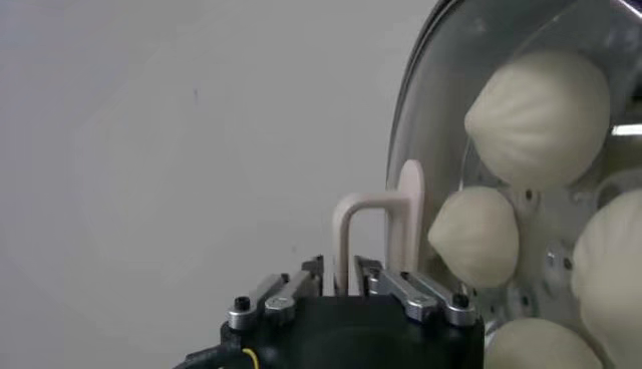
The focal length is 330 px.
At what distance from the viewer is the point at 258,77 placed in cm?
46.8

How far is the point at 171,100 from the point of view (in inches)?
18.31

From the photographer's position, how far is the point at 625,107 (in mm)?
156

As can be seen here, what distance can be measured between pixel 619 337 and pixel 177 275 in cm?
48.4

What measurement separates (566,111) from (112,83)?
0.525 metres

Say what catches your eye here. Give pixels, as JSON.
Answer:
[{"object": "clear lid", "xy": [436, 130]}]

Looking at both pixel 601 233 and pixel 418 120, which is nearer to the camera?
pixel 601 233

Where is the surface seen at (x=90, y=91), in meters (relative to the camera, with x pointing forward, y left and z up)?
(0.459, 0.328, 0.135)

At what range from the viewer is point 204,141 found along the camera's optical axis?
0.470m

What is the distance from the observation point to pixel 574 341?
17.0 cm

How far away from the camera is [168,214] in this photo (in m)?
0.471

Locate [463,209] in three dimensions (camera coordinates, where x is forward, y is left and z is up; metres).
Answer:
(0.248, -0.106, -0.016)

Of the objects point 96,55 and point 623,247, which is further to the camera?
point 96,55

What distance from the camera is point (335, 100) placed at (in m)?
0.474

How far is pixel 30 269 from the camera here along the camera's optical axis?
1.521 ft

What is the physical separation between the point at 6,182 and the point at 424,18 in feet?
2.072

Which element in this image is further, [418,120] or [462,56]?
[418,120]

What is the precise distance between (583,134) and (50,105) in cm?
59.7
